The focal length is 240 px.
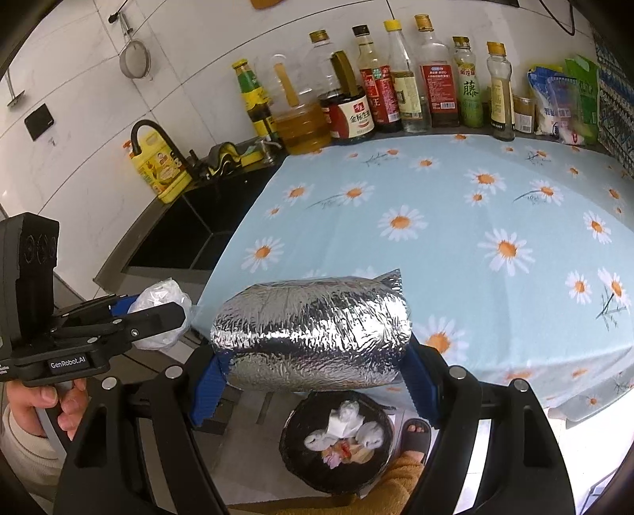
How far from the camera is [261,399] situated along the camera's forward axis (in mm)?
1010

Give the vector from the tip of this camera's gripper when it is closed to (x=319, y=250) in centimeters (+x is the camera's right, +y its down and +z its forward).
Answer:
(0.6, -5.1, 16.2)

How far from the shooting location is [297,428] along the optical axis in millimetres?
463

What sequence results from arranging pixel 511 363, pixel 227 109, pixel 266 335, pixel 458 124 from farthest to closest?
pixel 227 109 > pixel 458 124 > pixel 511 363 > pixel 266 335

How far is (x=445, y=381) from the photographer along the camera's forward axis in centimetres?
6.7

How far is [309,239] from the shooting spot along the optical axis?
0.31 meters

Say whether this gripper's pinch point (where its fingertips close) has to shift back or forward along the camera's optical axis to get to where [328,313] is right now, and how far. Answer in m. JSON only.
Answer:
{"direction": "back", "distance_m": 0.036}

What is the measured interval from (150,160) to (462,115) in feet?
2.74

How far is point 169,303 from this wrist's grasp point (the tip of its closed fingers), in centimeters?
9.9

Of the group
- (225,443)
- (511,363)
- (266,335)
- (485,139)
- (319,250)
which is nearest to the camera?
(266,335)

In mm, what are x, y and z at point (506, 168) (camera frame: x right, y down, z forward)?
(298, -147, 269)

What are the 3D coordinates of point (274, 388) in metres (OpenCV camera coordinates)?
(-0.017, 0.053, 0.092)

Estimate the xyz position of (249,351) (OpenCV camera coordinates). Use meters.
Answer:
(-0.024, 0.033, 0.085)

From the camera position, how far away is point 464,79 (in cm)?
30.1

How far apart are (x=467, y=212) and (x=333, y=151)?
309 mm

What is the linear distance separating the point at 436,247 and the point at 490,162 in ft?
0.71

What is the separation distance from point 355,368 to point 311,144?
49.9 cm

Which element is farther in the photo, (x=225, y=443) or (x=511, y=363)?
(x=225, y=443)

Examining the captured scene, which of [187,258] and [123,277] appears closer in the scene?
[123,277]

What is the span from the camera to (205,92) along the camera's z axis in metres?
0.52

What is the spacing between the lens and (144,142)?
553 mm

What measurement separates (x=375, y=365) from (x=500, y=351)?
14.4 cm

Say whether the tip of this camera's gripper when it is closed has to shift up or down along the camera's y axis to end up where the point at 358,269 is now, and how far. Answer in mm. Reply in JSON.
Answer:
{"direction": "up", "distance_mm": 29}

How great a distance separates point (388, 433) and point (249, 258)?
429 mm

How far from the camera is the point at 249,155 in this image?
0.56 metres

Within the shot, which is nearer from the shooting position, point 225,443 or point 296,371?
point 296,371

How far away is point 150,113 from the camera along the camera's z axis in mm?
582
